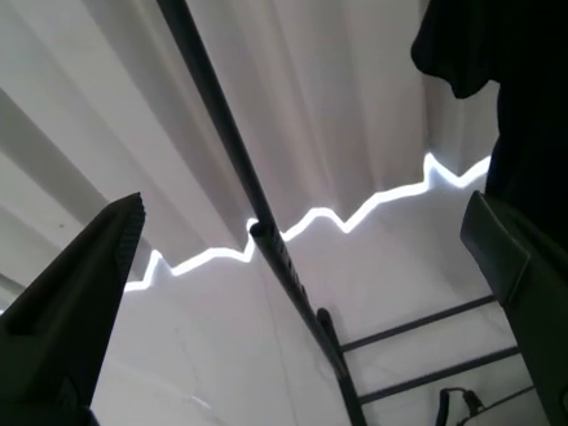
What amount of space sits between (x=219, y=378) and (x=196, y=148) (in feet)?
2.059

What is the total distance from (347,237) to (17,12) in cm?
98.0

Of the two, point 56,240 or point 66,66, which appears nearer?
point 66,66

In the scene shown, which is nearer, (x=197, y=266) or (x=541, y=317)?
(x=541, y=317)

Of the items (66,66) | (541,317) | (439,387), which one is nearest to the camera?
(541,317)

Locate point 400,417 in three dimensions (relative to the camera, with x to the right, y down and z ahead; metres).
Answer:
(0.279, 0.491, 1.002)

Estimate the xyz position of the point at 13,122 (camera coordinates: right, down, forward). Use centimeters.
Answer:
(-56.7, -19.0, 85.9)

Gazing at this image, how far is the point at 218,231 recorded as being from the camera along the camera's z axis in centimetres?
126.8

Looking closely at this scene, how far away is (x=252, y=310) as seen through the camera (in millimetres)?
1236

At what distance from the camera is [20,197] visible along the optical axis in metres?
0.997

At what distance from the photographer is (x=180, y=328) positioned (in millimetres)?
1252

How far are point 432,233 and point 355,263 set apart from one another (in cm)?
24.5

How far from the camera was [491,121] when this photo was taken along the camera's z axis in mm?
1198

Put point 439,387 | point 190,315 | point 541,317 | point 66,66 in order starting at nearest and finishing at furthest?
1. point 541,317
2. point 66,66
3. point 439,387
4. point 190,315

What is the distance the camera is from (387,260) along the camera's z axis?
123.4cm

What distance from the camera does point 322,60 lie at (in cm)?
94.1

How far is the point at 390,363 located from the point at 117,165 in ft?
2.772

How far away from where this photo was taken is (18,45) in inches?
29.00

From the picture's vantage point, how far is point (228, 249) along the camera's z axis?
4.370 ft

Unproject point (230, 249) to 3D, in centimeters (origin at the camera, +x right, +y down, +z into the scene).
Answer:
(-16.9, 11.7, 133.1)

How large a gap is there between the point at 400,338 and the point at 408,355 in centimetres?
4.7

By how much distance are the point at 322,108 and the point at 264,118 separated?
14.6 cm

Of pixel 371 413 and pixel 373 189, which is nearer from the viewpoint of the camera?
pixel 371 413
